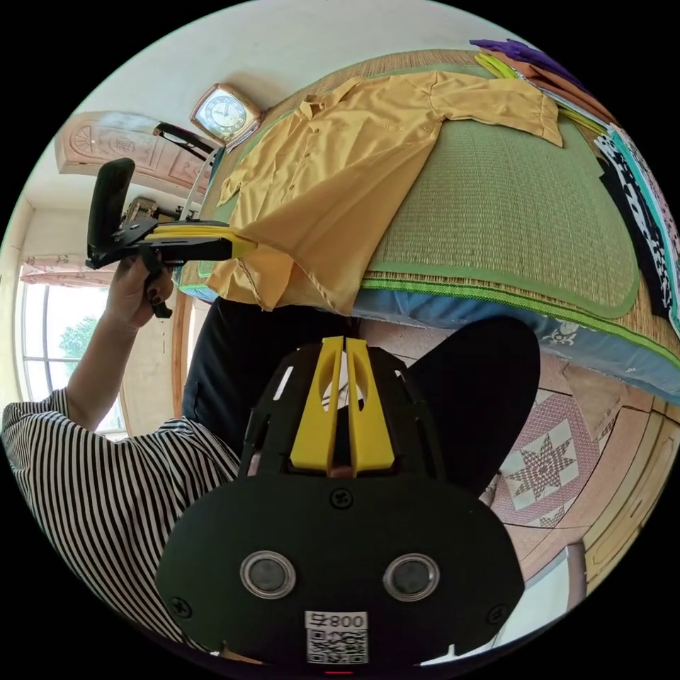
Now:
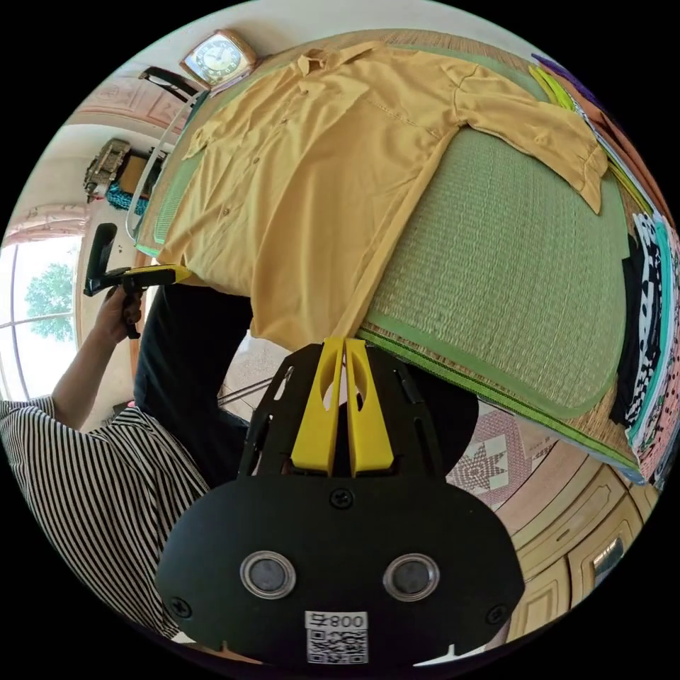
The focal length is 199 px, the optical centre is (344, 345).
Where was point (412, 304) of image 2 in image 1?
[447, 250]
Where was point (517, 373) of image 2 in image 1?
[555, 281]
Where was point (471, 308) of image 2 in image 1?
[495, 239]
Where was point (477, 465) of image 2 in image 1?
[544, 461]
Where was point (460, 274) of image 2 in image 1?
[477, 218]
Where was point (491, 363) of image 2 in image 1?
[529, 277]
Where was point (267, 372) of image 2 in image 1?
hidden
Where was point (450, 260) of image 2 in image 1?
[466, 212]
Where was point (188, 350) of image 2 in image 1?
[243, 353]
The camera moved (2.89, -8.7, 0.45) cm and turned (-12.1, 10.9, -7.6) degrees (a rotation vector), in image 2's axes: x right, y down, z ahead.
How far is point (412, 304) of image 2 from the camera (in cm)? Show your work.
In image 1: (447, 250)
Lens distortion: too large to triangulate
Depth by eye ≈ 16.8 cm
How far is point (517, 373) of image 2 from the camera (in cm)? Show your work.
In image 1: (555, 281)
Lens distortion: too large to triangulate
Depth by eye ≈ 13.7 cm
